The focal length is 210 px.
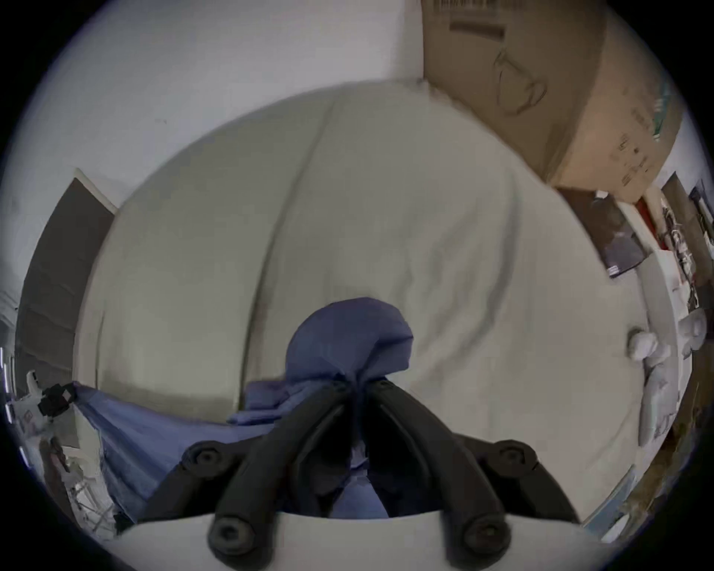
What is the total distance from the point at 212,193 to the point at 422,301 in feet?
1.408

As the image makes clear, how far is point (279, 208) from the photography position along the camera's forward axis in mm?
267

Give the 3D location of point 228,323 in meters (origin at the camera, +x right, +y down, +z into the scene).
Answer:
(-0.138, 0.041, 0.199)

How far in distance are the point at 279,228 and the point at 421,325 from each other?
202 millimetres

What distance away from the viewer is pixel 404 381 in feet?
0.514

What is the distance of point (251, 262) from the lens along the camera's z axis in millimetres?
231

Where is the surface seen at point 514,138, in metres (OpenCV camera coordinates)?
(0.270, -0.255, 0.235)

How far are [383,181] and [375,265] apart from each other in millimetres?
138

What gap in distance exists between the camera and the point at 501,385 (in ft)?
0.461

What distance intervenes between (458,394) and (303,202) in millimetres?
281

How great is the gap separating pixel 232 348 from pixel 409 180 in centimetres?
29.8

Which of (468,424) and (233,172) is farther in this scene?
(233,172)

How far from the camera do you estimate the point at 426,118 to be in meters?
0.370

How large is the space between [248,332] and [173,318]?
0.474ft

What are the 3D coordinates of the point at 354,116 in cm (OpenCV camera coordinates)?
(-0.6, -41.2, 40.4)

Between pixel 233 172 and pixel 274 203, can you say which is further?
pixel 233 172

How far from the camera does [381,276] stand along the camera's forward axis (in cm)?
20.1

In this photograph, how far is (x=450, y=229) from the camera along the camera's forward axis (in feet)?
0.710

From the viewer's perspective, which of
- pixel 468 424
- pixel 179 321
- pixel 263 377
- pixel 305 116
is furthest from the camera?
pixel 305 116

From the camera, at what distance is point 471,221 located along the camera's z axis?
21.9 centimetres

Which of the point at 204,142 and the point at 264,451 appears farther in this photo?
the point at 204,142

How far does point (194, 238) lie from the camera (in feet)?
0.912

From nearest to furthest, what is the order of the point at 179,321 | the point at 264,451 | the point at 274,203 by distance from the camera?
the point at 264,451
the point at 179,321
the point at 274,203
